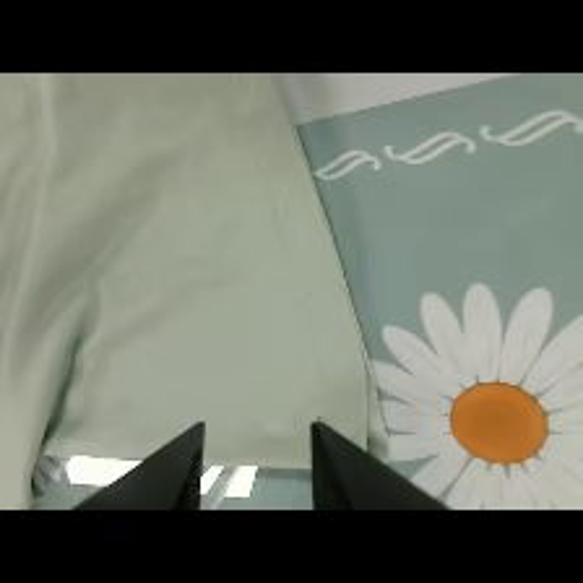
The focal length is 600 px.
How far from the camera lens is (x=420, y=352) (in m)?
0.25

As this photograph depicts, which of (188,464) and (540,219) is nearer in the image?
(188,464)

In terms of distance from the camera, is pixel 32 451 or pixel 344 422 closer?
pixel 344 422

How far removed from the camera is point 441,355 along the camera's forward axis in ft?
0.81

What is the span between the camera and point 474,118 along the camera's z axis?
213 millimetres

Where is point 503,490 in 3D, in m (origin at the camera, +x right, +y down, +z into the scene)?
(0.108, 0.071, 0.257)

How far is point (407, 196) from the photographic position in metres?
0.23

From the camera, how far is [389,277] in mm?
247

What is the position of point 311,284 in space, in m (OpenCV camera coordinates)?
(0.026, -0.018, 0.264)

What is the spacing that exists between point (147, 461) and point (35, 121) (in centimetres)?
21.4

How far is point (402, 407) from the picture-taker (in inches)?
10.41

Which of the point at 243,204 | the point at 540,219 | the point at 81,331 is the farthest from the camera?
the point at 81,331

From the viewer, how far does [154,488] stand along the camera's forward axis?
142 mm

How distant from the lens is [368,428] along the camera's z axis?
27.6 centimetres

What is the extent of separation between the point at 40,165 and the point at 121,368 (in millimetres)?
115

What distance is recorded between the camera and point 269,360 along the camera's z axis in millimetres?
287

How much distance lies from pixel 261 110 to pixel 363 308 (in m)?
0.09

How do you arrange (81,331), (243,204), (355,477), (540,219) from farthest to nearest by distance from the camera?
(81,331) > (243,204) > (540,219) > (355,477)

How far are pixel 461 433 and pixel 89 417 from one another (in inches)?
8.45

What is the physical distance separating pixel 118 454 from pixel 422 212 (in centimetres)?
23.0

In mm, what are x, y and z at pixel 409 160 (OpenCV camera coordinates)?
(60, -63, 228)

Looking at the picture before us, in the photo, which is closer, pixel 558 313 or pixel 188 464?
pixel 188 464

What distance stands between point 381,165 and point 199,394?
150mm
